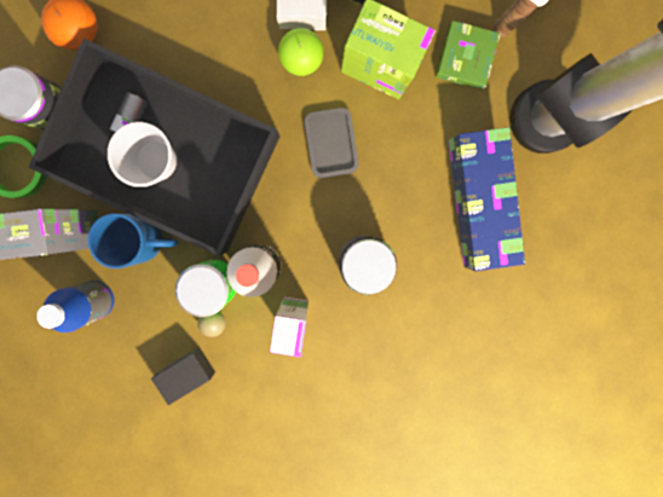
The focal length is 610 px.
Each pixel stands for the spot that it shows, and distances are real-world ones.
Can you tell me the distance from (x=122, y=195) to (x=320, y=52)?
372mm

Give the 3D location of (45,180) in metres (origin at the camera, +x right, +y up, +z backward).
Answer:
(-0.444, 0.105, -0.949)

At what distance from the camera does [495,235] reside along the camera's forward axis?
89.3 centimetres

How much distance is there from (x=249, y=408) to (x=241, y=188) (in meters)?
0.351

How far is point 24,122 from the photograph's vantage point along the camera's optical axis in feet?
2.832

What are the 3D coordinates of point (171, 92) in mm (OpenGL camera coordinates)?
(-246, 240, -944)

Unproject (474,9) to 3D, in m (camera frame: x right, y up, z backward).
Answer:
(0.219, 0.366, -0.949)

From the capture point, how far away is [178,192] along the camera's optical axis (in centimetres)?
95.3

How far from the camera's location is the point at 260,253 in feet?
2.758

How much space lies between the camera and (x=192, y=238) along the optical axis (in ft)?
2.903

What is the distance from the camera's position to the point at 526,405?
0.983 meters

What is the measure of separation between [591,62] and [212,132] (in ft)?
1.771

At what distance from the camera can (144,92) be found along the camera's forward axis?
0.944m

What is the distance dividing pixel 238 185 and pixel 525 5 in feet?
1.566

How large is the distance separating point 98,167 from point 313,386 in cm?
48.1

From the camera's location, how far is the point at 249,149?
951mm

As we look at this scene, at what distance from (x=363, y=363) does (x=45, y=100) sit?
606mm

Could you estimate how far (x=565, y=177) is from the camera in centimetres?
96.5
